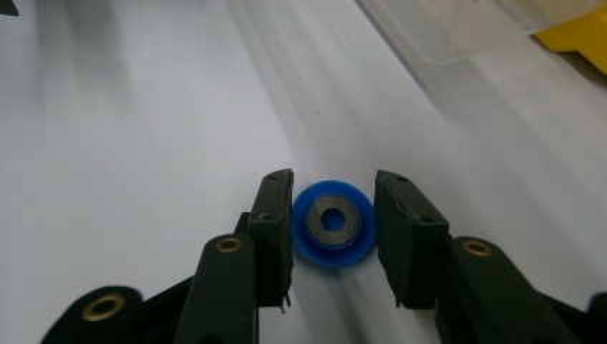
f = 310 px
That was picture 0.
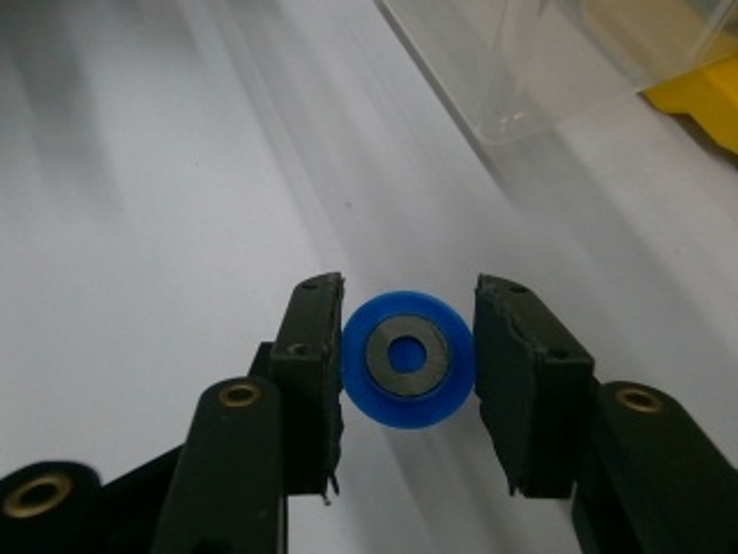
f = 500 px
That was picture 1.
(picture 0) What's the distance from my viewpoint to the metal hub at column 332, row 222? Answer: Approximately 0.088 m
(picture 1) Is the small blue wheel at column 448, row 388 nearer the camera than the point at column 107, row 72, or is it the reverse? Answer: The small blue wheel at column 448, row 388
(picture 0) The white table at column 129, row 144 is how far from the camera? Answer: Approximately 0.129 m
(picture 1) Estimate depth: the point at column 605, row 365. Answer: Approximately 0.141 m
